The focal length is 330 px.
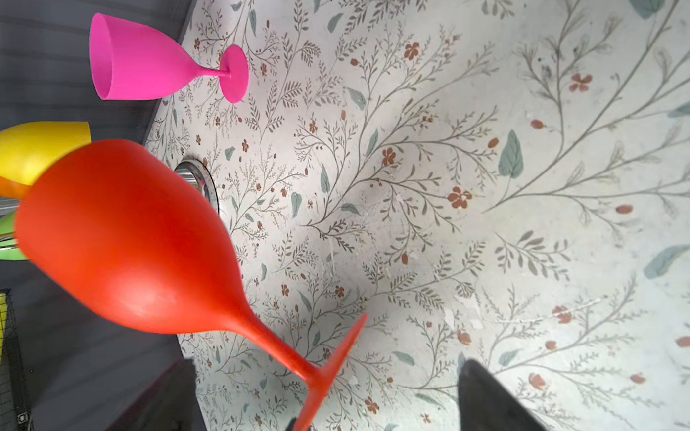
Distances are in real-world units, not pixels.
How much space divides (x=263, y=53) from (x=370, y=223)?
0.822ft

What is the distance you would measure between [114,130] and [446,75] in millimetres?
746

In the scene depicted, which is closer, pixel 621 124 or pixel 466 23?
pixel 621 124

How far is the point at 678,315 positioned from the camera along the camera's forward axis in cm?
21.5

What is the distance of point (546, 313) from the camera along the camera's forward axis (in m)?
0.26

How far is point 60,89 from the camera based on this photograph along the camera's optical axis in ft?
1.82

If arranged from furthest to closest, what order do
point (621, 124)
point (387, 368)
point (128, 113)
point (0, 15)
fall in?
point (128, 113), point (0, 15), point (387, 368), point (621, 124)

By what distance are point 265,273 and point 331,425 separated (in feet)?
0.67

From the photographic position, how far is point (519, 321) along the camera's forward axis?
0.900 feet

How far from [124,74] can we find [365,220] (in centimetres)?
29.1

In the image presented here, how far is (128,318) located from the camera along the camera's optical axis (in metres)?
0.16

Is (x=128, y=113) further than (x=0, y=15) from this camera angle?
Yes

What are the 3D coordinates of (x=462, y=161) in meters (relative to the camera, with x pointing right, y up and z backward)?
(0.096, 0.043, -0.278)

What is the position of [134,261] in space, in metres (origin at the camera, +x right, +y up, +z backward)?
(-0.097, -0.019, -0.149)

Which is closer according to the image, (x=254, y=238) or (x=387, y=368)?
(x=387, y=368)

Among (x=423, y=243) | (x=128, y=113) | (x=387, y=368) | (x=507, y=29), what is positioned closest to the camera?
(x=507, y=29)

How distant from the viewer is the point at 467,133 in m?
0.27

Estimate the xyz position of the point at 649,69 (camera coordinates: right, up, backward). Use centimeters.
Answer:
(17.6, 8.0, -19.8)

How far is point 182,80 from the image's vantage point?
38.8 centimetres

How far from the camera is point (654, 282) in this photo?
0.717 ft

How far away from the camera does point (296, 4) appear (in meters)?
0.36

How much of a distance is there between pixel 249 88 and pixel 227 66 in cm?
5.6

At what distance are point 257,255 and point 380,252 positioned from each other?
22.5cm
